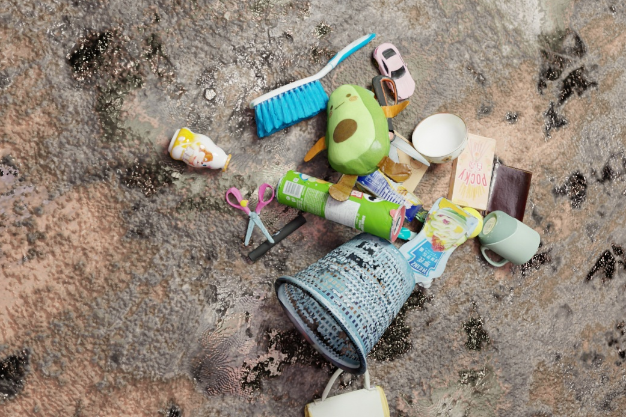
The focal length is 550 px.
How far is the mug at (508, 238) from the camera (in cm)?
117.6
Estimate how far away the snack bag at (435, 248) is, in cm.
111.9
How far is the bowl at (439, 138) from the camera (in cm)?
113.8
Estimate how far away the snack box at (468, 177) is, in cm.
118.5
